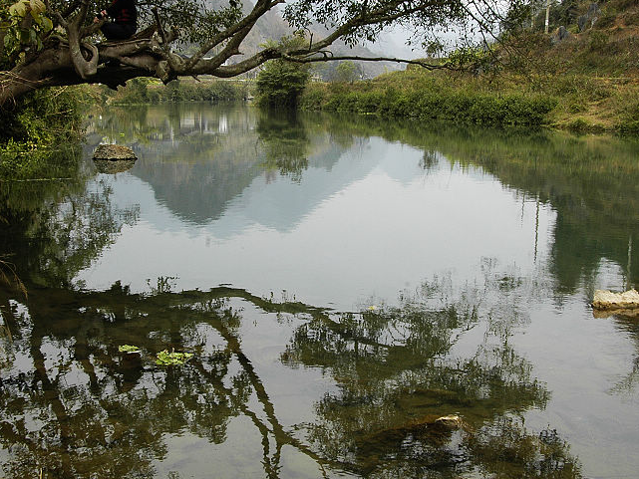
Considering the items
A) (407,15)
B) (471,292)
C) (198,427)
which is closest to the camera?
(198,427)

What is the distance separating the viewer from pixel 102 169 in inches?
740

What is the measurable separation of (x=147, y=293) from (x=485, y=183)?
11.4m

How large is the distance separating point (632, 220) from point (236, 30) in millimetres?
8258

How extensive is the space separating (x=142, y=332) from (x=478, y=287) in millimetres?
4328

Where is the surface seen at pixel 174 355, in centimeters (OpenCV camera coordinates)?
(-136, 108, 615)

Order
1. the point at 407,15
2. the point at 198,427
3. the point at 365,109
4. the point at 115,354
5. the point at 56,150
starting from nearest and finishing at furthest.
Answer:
1. the point at 198,427
2. the point at 115,354
3. the point at 407,15
4. the point at 56,150
5. the point at 365,109

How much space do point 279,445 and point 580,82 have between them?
37.4 m

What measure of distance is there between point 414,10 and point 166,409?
810cm

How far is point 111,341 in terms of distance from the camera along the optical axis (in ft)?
21.1

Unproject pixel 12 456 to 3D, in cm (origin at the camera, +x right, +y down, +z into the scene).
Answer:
(-206, 146, 439)

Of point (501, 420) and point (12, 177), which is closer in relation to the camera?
point (501, 420)

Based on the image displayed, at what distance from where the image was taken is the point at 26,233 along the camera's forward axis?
10921 millimetres

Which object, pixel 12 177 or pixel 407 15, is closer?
pixel 407 15

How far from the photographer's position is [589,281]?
8927mm

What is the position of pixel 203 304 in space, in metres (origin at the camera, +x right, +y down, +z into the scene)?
(-1.36, 0.76, 7.68)

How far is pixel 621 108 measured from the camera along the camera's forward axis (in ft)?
106

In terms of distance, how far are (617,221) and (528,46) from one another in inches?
184

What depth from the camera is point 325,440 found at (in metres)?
4.81

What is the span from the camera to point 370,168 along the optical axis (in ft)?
66.7

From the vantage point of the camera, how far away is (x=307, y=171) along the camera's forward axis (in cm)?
1945

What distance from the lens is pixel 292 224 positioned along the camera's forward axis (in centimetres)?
1208
